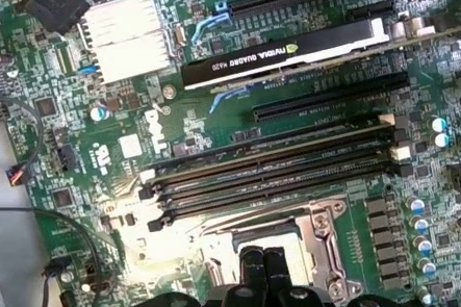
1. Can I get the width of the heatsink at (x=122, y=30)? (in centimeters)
4.5
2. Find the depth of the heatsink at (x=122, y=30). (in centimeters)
23.7
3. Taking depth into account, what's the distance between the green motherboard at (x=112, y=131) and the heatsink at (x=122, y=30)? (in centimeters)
6.2
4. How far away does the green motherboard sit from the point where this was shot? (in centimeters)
25.6
